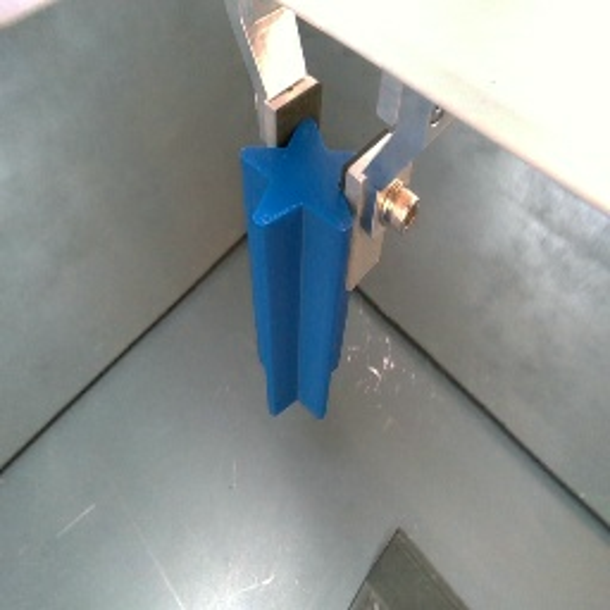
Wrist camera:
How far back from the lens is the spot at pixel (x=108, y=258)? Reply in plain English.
The distance from the camera to the spot at pixel (x=108, y=258) is 32.9 centimetres.
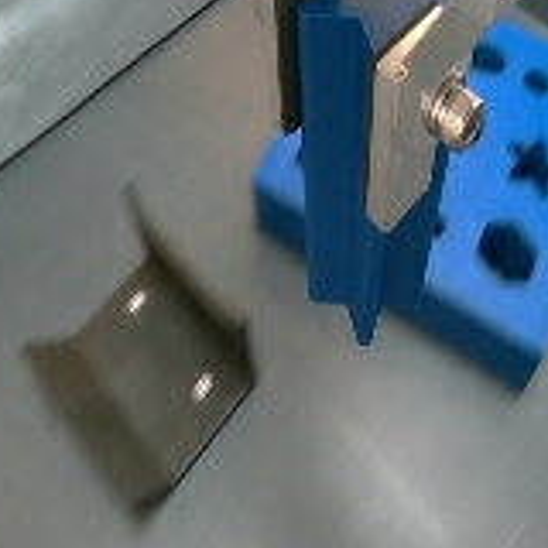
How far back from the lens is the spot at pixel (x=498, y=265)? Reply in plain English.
The distance from the camera to the spot at pixel (x=498, y=265) is 41.1 centimetres.
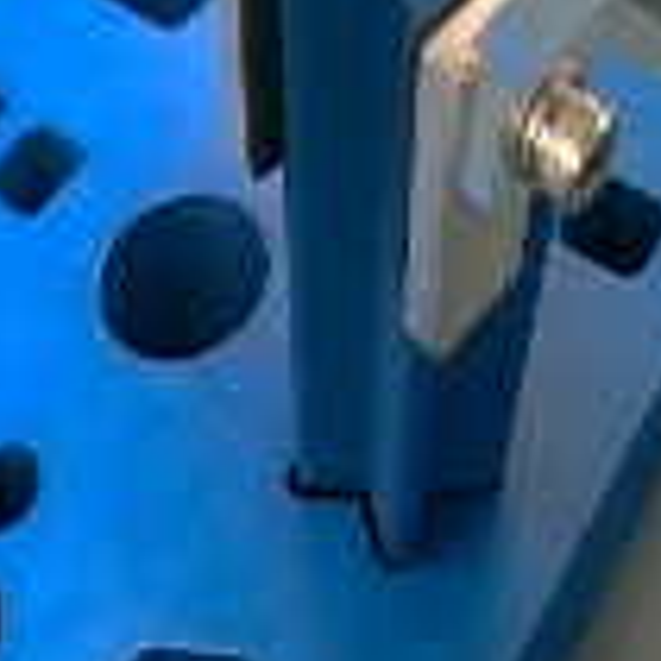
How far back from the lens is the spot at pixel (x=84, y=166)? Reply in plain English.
The distance from the camera to the spot at pixel (x=84, y=166) is 26.7 centimetres.
